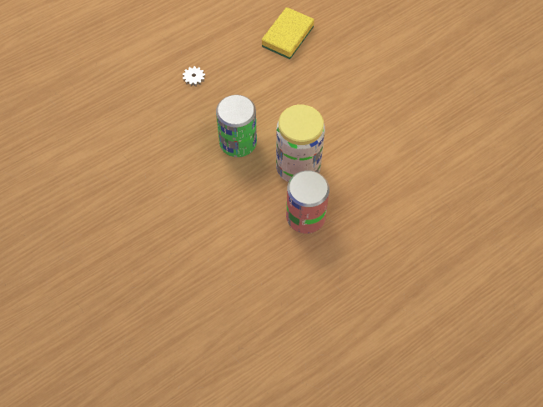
### Next, the distance between point (148, 2) and the jar at (299, 141).
Roughly 0.6m.

### For this image, is the gear at (193, 79) less than 0.87m away from the camera?
No.

### Any idea how far the can at (307, 201) is from point (325, 118)?
Roughly 0.3m.

### From the viewpoint of this shot, is the jar at (299, 141) under 0.55m away?
No.

### i need the depth for the can at (307, 201)
Roughly 1.3m.

### Point (148, 2): less than 3.6m from camera?
Yes.

### Judge whether point (325, 118) lies more than 1.9m away from the camera.
No.

